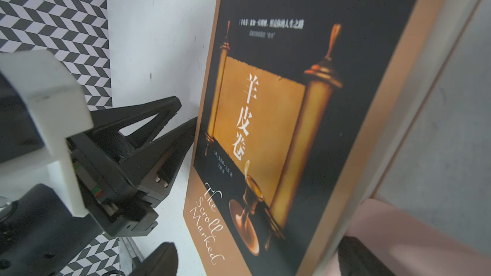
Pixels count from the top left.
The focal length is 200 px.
| finger-to-book at <335, 31> gap | 0.095 m |
